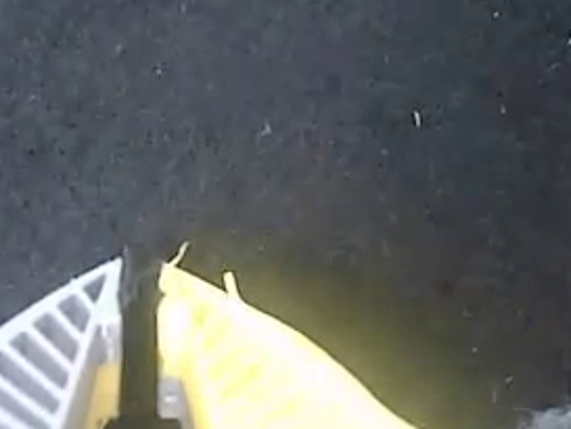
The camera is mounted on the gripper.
The distance from the camera to pixel column 440, row 195 comes out to 14.6 cm.
Comparing pixel column 509, row 415 and pixel column 80, row 331, the more distant object is pixel column 509, row 415.
In this image, the depth of pixel column 444, row 235 is roughly 14.6 cm.
